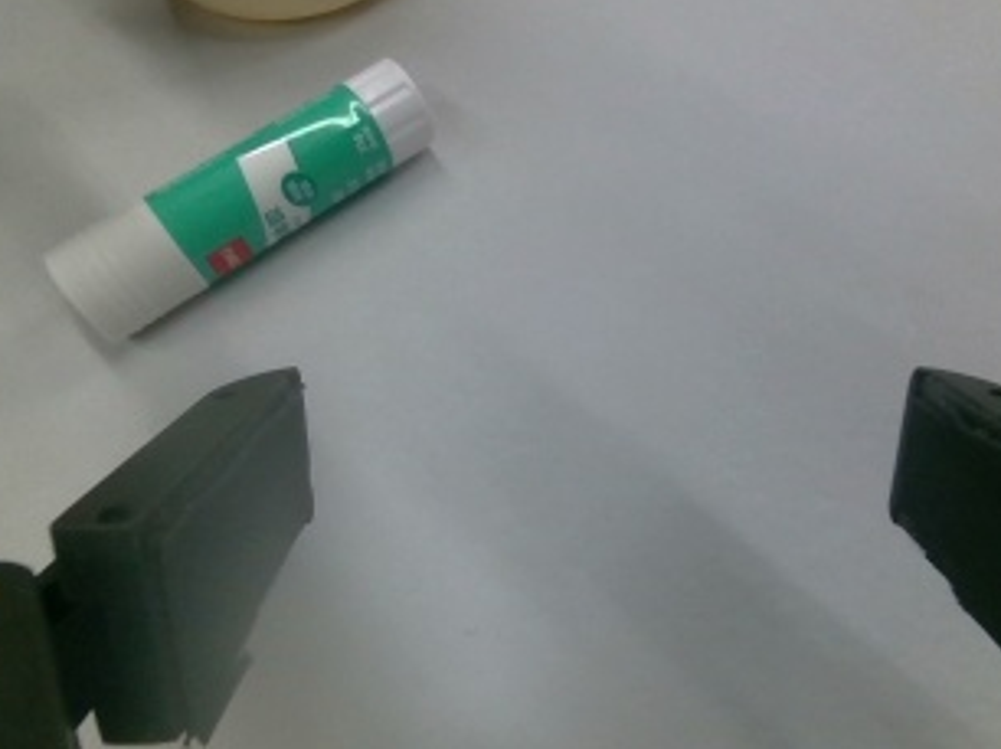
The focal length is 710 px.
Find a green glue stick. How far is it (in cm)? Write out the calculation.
Position in the image: (152, 256)
Opposite edges: (72, 304), (420, 95)
Size in pixels = √((420 - 72)² + (304 - 95)²) = 406 px
Real size ≈ 9.5 cm
Depth = focal length × real size / size in pixels = 710 × 9.5 / 406 = 16.6 cm
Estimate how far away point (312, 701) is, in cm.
13.7
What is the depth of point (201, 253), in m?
0.167
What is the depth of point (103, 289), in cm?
16.0
